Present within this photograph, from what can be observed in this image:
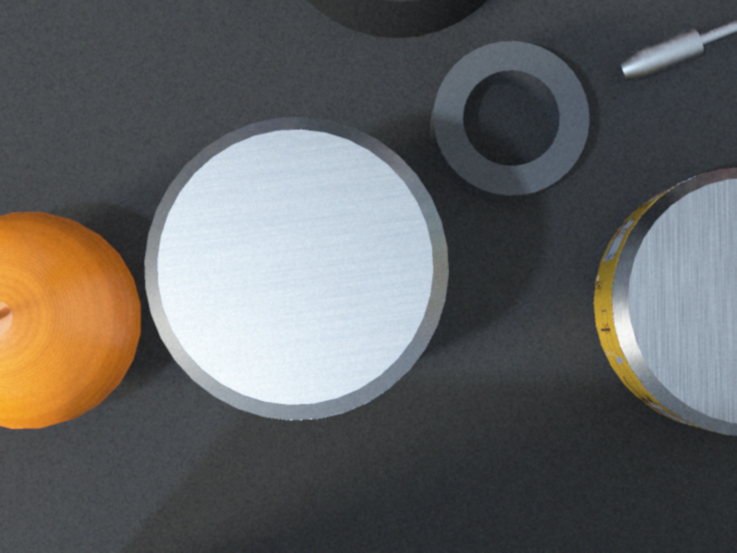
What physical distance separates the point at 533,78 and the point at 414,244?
0.122 metres

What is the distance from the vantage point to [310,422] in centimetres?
35.6

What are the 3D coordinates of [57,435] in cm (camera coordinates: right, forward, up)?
(-10.6, 35.5, -5.4)

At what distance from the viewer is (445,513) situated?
354 millimetres

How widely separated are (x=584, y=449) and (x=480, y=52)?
0.455ft

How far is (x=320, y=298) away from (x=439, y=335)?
0.381 feet

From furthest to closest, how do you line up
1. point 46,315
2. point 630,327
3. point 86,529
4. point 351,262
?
point 86,529 → point 630,327 → point 46,315 → point 351,262

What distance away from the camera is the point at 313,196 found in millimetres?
250

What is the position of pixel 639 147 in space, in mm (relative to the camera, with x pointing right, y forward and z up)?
(94, 361, 45)

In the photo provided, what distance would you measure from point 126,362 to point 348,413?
79 millimetres

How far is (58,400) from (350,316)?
0.109 m

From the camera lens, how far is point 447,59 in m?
0.363

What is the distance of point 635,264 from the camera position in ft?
1.063

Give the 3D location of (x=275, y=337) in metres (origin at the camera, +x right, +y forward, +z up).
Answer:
(-0.022, 0.248, -0.015)

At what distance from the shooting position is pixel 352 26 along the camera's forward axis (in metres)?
0.359

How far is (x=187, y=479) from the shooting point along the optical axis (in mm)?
355

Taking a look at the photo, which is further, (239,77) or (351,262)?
(239,77)

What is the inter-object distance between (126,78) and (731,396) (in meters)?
0.228

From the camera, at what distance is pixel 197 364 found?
0.812ft

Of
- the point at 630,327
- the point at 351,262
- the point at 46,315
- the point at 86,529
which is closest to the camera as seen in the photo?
the point at 351,262

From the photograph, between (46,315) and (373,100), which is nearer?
(46,315)

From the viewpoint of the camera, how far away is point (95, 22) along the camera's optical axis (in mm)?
364
